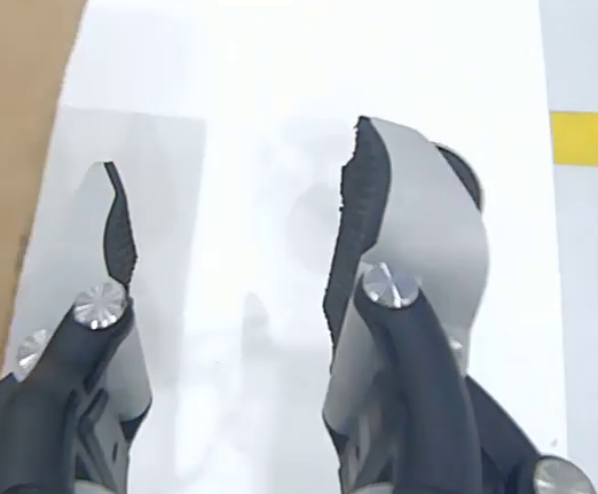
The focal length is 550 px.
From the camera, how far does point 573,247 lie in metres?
0.91

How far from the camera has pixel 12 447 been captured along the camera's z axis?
0.07m

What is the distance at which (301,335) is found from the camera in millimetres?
306

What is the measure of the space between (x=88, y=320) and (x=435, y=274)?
5.5 cm

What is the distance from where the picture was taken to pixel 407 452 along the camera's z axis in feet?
0.23

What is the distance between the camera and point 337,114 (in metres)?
0.32

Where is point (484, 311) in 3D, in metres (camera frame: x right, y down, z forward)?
(0.097, 0.034, 0.306)

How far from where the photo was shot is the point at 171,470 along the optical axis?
29.8 centimetres

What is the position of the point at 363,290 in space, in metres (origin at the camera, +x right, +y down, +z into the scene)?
(0.009, 0.006, 0.082)

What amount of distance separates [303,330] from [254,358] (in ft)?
0.10

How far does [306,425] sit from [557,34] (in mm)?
966

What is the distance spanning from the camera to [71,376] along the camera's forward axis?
7.9cm

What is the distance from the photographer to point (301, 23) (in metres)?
0.33

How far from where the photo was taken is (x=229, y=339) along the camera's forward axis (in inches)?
12.07

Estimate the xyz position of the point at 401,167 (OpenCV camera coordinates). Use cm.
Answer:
(1.8, -1.4, 9.9)

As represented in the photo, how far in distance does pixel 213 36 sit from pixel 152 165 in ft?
0.30

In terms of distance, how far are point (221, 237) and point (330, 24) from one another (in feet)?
0.49

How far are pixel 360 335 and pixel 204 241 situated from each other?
0.785ft
